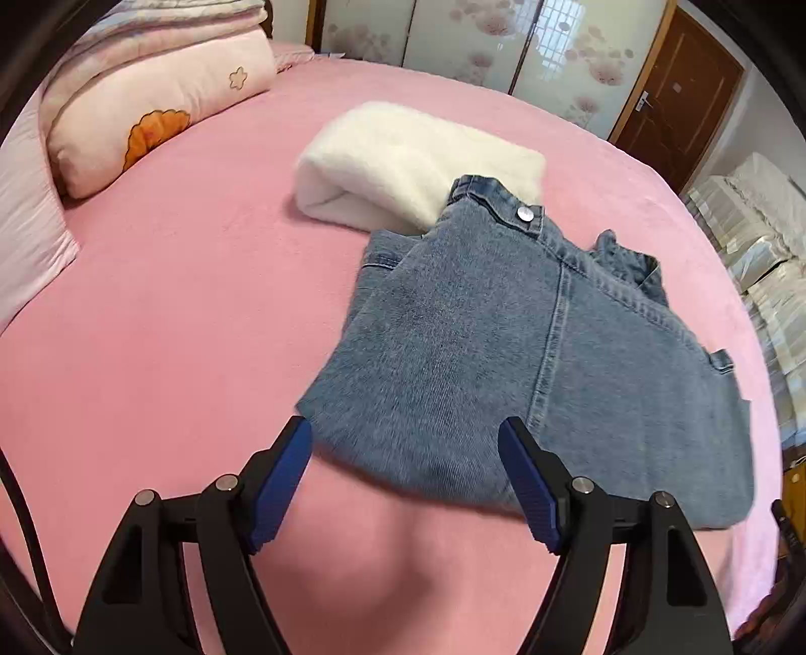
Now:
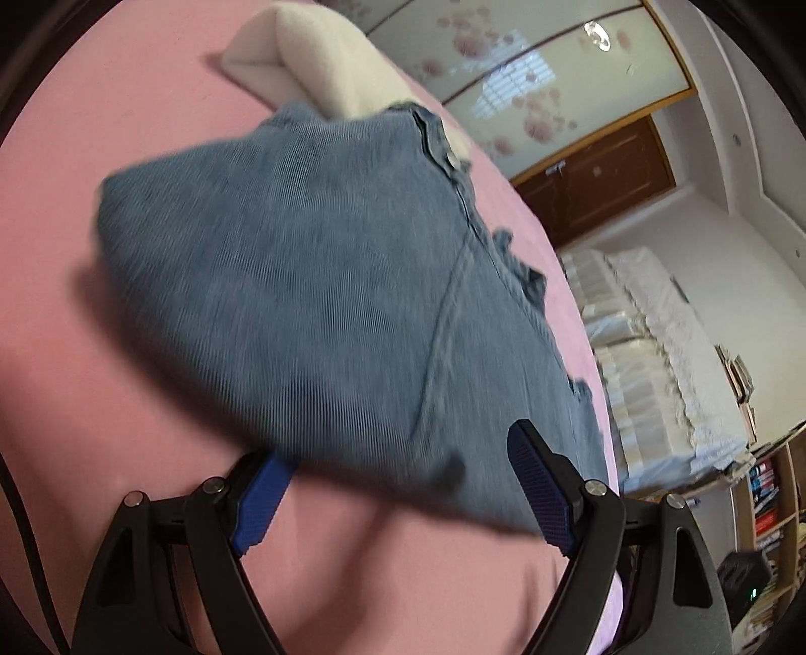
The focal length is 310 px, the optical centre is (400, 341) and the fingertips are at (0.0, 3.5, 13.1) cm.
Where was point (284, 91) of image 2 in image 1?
[365, 214]
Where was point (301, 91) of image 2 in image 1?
[378, 209]
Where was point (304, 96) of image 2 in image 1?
[382, 212]
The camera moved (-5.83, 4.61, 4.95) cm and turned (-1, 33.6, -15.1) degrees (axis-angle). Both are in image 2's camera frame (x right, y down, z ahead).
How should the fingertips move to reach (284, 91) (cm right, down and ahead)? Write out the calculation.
In image 1: (365, 214)
Lens distortion: too large to triangulate
Depth by eye: about 16.7 cm
Right of the camera: about -8.9 cm
Down from the camera: about -19.1 cm
Offset = (right, down, depth) - fingertips = (-8.9, -19.1, 16.7) - (0.0, 3.5, 13.1) = (-8.9, -22.6, 3.6) cm
If I closed now, would that point be between the fingertips? no
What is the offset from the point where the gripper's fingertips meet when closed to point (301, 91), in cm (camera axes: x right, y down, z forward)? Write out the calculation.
In image 1: (378, 209)
Lens distortion: too large to triangulate
Depth by eye: about 17.1 cm
Right of the camera: about -7.6 cm
Down from the camera: about -19.2 cm
Offset = (right, down, depth) - fingertips = (-7.6, -19.2, 17.1) - (0.0, 3.5, 13.1) = (-7.6, -22.7, 4.0) cm
If I closed now, would that point be between the fingertips? no
